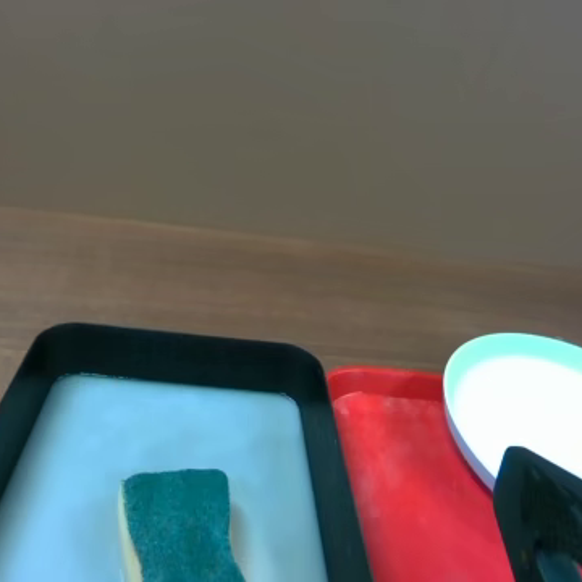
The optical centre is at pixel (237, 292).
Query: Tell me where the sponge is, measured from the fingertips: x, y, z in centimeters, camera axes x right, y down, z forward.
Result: (-2.8, 6.8, 15.6)
